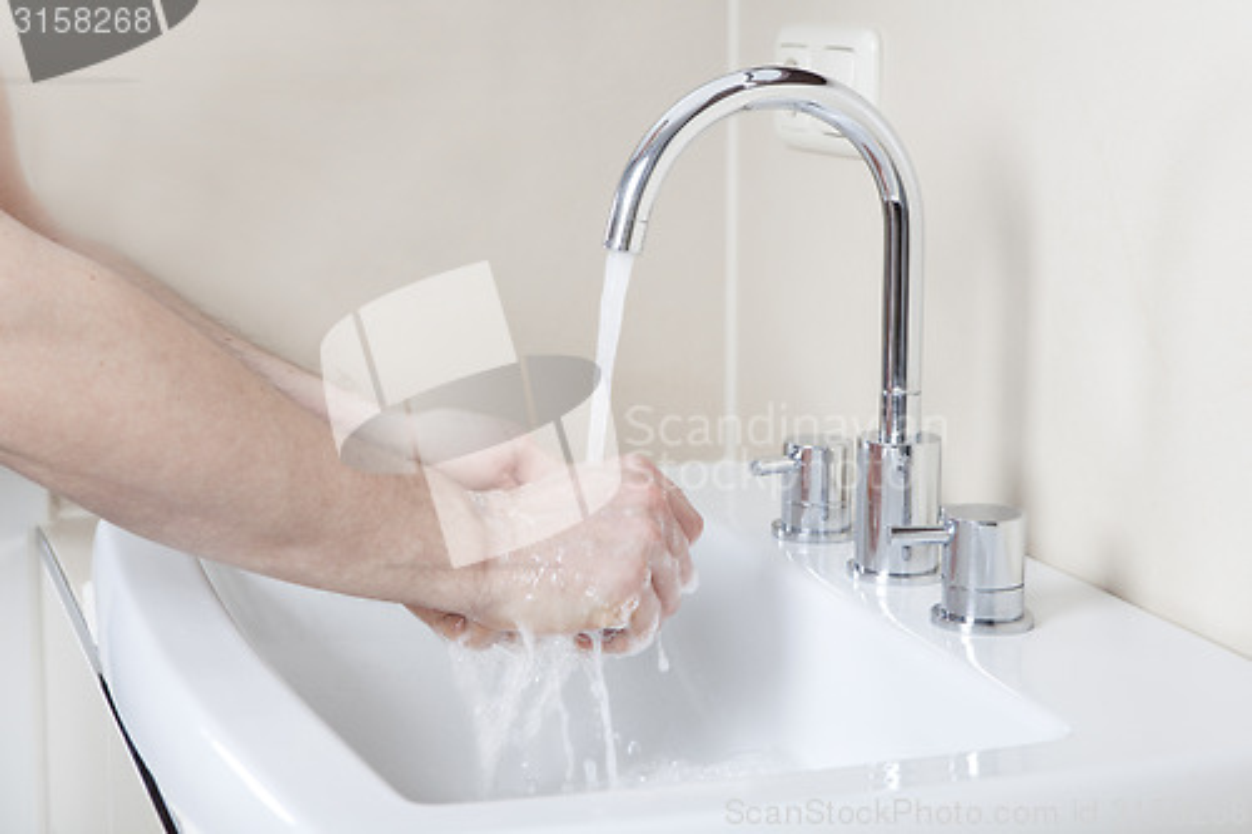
Prompt: What is the direct line distance between the faucet base plate at pixel <892, 577> and the faucet handle at pixel <980, 567>? Roughly is fine.
Response: 0.1 metres

Prompt: In this image, is the faucet base plate at pixel <892, 577> over 0.6 metres away from the camera?
A. No B. Yes
Response: B.

Prompt: If I'm looking through this camera, how far away is the chrome faucet?
A. 2.3 metres B. 0.9 metres C. 1.4 metres
Response: C.

Prompt: The chrome faucet at pixel <900, 299> is how far from pixel <216, 239>?
A. 0.6 metres B. 1.0 metres
Response: A.

Prompt: Between pixel <627, 479> and pixel <499, 246>, what's the distance?
A. 0.7 metres B. 0.4 metres
Response: B.

Prompt: Please tell me whether pixel <216, 239> or pixel <627, 479> is farther from the camera.
A. pixel <627, 479> B. pixel <216, 239>
Response: B.

